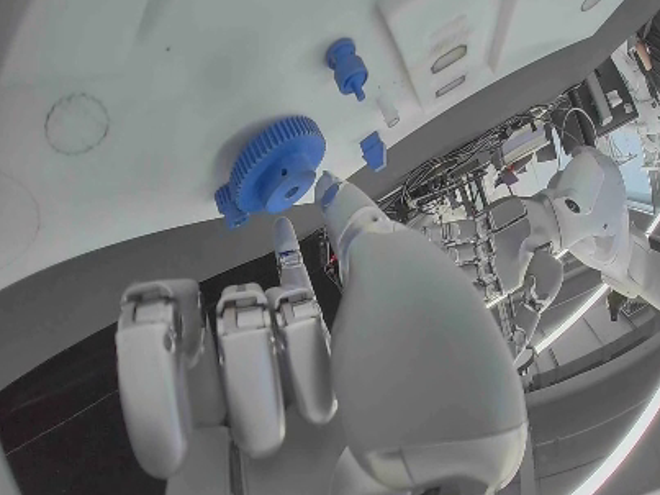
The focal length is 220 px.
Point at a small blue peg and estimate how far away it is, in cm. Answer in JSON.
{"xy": [346, 69], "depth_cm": 7.6}
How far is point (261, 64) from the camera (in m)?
0.065
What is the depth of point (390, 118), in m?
0.128
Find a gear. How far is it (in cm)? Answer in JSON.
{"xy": [271, 164], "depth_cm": 10.8}
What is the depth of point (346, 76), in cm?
7.7
